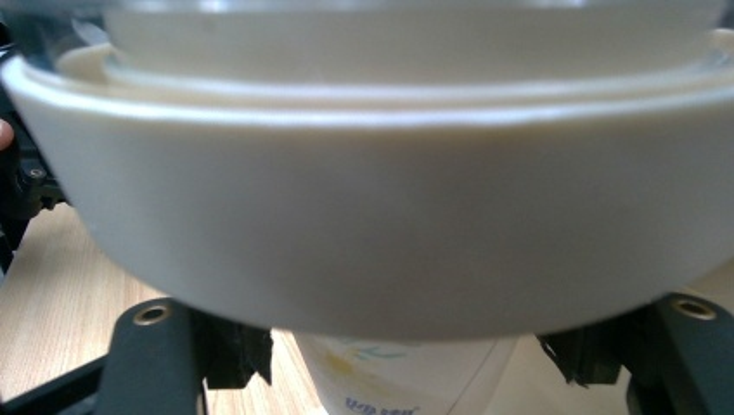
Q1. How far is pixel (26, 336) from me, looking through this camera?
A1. 24.2 cm.

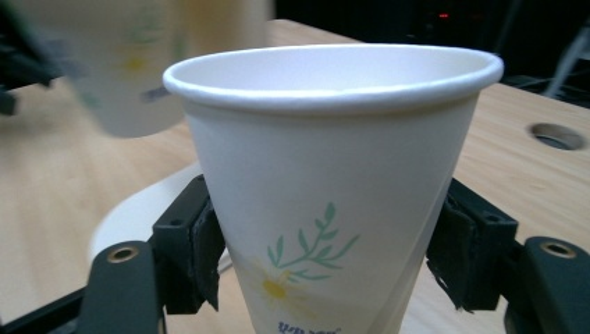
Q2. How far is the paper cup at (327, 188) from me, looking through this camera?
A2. 4.9 cm.

